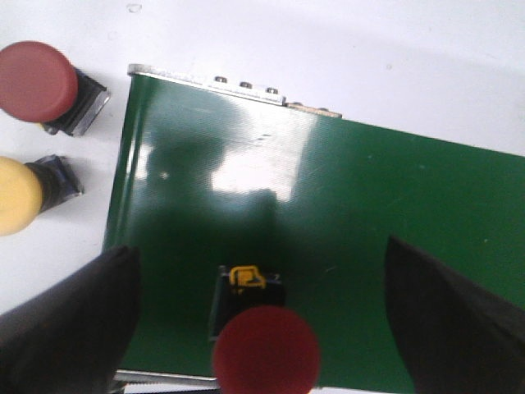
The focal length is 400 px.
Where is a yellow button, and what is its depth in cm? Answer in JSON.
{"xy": [20, 189], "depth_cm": 19.1}
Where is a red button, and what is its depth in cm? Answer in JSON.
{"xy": [38, 84], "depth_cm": 19.0}
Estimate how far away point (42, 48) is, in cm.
18.9
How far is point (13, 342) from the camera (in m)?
0.062
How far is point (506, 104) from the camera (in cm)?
31.2
